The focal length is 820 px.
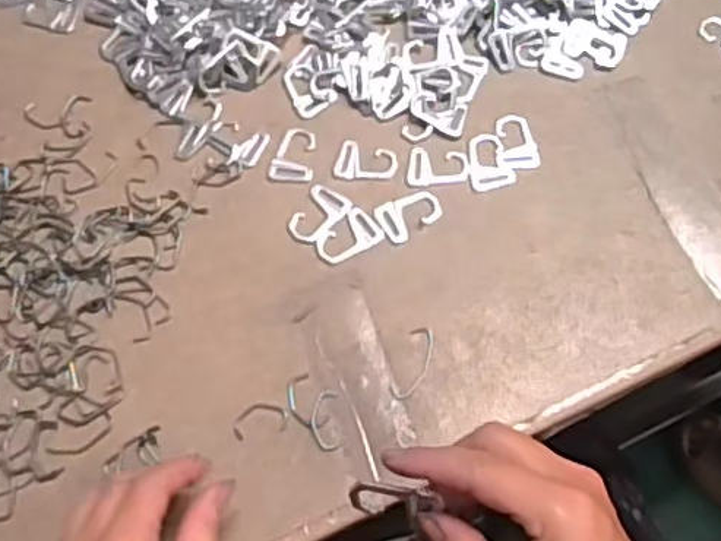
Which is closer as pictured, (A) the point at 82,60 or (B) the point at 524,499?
(B) the point at 524,499

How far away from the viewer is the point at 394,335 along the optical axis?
0.521 m

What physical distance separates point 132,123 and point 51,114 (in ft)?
0.197

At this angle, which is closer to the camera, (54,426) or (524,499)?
(524,499)

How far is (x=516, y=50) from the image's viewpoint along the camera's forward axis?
583 mm

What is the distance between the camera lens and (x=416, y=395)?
0.505 m

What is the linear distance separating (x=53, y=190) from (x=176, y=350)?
0.148 m

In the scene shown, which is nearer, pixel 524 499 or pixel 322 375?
pixel 524 499

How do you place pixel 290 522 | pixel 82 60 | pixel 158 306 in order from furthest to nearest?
pixel 82 60 → pixel 158 306 → pixel 290 522

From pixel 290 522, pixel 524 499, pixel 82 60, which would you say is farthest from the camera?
pixel 82 60

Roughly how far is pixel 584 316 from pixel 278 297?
19.5cm

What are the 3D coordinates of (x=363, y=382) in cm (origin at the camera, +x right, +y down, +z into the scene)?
(0.3, 6.7, 51.1)

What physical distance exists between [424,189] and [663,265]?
6.53 inches

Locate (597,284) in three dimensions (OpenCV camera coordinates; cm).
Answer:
(15.2, 0.9, 52.0)

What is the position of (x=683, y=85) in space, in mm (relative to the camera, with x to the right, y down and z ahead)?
(236, -134, 569)

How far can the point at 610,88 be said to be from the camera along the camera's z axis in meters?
0.570

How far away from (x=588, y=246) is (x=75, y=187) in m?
0.350

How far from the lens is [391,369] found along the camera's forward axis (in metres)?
0.512

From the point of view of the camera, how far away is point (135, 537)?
1.313 feet

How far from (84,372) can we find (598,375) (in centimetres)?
31.5

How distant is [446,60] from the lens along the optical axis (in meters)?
0.586

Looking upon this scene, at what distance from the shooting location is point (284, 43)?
60.4 centimetres

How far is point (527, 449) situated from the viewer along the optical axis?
0.358m
